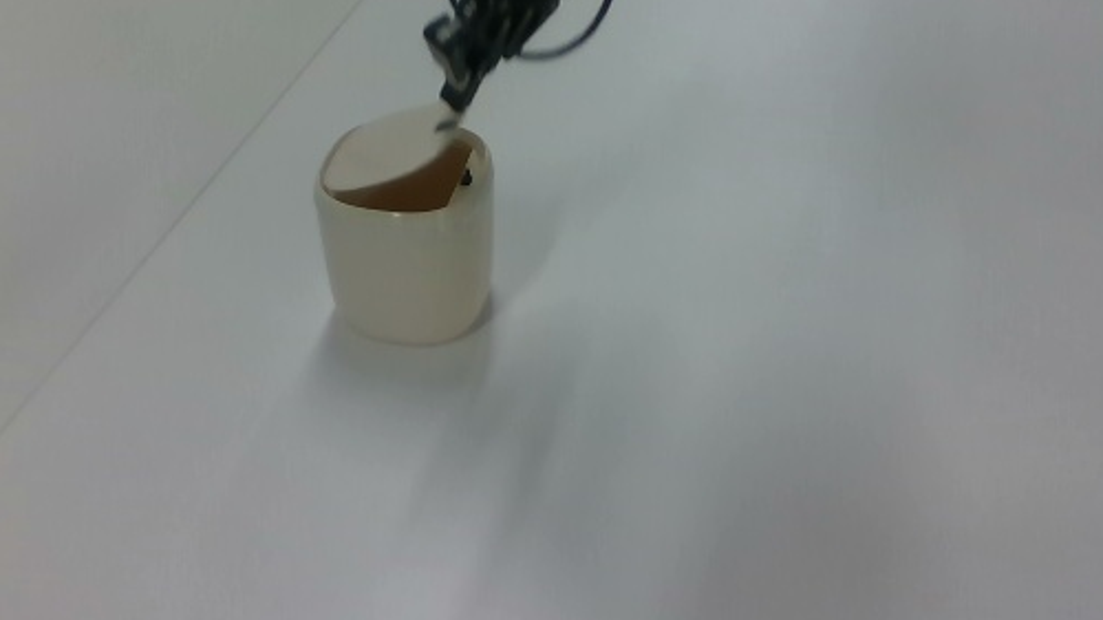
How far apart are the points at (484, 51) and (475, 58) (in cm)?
1.2
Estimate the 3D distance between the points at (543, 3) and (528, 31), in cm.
8.3
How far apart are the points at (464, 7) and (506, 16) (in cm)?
3.1
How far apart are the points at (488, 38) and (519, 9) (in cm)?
3.0
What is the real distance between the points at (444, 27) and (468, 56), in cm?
6.6
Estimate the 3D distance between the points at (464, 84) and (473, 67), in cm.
2.4
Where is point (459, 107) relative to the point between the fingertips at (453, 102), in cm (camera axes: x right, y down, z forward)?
0.5, 0.4, -1.3
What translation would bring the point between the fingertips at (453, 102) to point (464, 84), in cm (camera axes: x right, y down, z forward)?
0.7, -1.1, -2.8
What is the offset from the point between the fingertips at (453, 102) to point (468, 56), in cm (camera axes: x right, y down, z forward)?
1.0, -3.1, -3.6
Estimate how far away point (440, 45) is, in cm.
90.5
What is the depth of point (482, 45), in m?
0.945
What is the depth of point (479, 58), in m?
0.948
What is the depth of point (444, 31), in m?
0.906
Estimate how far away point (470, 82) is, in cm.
97.6
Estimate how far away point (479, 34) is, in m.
0.922
